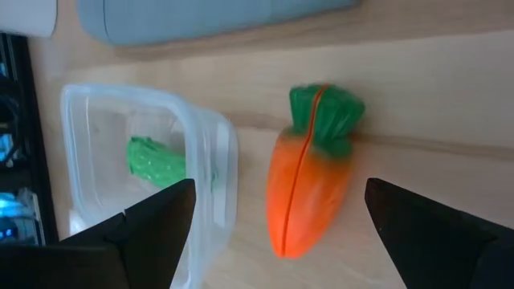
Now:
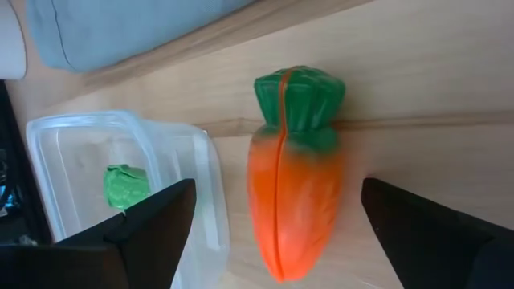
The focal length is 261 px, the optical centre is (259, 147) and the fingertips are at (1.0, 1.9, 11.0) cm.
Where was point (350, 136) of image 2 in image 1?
[362, 147]
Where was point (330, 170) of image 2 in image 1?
[341, 173]
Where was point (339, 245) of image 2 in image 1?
[336, 235]
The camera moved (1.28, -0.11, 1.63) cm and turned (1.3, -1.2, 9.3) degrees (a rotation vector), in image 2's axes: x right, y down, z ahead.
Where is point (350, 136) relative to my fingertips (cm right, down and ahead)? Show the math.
Same point in image 1: (362, 147)
Lens distortion: small
With the camera's turn undone = (362, 147) rotated by (-1.3, 1.2, -9.3) degrees = (367, 136)
Parallax in x = 367 - 350 = 17 px
Pixels from centre = 367 - 259 = 108 px
Depth = (focal length × move right - pixels from centre × move ahead) / parallax = (261 × 1.28 - 108 × 1.63) / 17 = (334.08 - 176.04) / 17 = 158.04 / 17 = 9.3 cm
Right of the camera = (x - centre x) × depth / focal length = (350 - 259) × 9.3 / 261 = 3.2 cm
Down from the camera = (y - centre y) × depth / focal length = (136 - 147) × 9.3 / 261 = -0.4 cm
Offset = (right, down, depth) - fingertips = (3.2, -0.4, 9.3) - (1.0, 1.9, 11.0) = (2.2, -2.3, -1.7) cm
Between the fingers? no
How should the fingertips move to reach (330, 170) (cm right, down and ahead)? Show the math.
Same point in image 1: (341, 173)
Lens distortion: small
With the camera's turn undone = (341, 173) rotated by (-1.3, 1.2, -9.3) degrees = (351, 165)
Parallax in x = 351 - 330 = 21 px
Pixels from centre = 351 - 259 = 92 px
Depth = (focal length × move right - pixels from centre × move ahead) / parallax = (261 × 1.28 - 92 × 1.63) / 21 = (334.08 - 149.96) / 21 = 184.12 / 21 = 8.8 cm
Right of the camera = (x - centre x) × depth / focal length = (330 - 259) × 8.8 / 261 = 2.4 cm
Down from the camera = (y - centre y) × depth / focal length = (170 - 147) × 8.8 / 261 = 0.8 cm
Offset = (right, down, depth) - fingertips = (2.4, 0.8, 8.8) - (1.0, 1.9, 11.0) = (1.4, -1.1, -2.2) cm
Between the fingers? maybe
